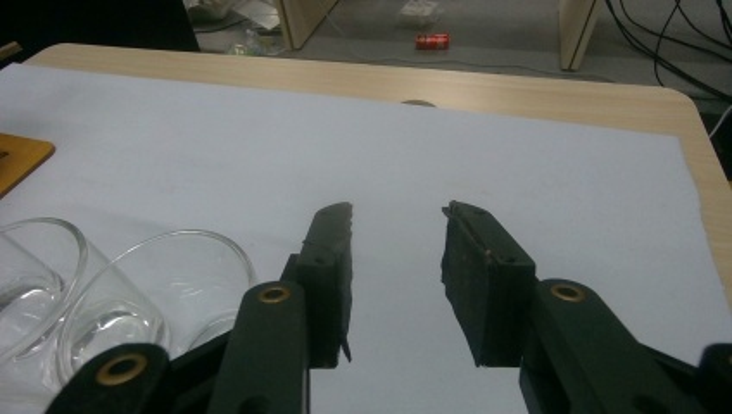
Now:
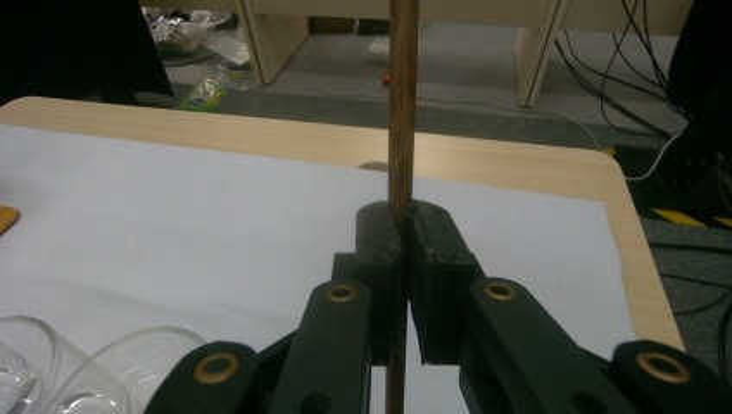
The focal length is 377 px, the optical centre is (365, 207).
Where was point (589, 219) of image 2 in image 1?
[661, 154]
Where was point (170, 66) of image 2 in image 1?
[200, 32]
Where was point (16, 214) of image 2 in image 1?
[51, 148]
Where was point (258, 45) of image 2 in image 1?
[287, 9]
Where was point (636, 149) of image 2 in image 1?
hidden
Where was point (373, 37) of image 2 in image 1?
[406, 0]
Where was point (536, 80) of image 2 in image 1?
[582, 40]
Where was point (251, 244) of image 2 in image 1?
[284, 176]
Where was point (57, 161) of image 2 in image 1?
[90, 99]
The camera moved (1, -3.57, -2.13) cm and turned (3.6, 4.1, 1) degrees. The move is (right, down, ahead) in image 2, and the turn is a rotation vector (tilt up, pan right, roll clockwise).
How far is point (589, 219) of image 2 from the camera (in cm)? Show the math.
In image 1: (661, 154)
Lens distortion: small
Without the rotation = (661, 154) rotated by (-3.6, -4.1, -1) degrees = (617, 175)
Parallax in y = 175 - 219 = -44 px
Pixels from centre = 175 - 207 = -32 px
Depth = (focal length * move down - pixels from centre * move ahead) / parallax = (377 * (-3.57) - (-32) * (-2.13)) / (-44) = (-1345.89 - 68.16) / (-44) = -1414.05 / (-44) = 32.1 cm
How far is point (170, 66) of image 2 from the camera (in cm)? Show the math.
In image 1: (200, 32)
Lens distortion: small
Without the rotation = (200, 32) rotated by (-3.6, -4.1, -1) degrees = (169, 58)
Parallax in y = 58 - 66 = -8 px, too small to triangulate
Estimated depth: about 199.1 cm
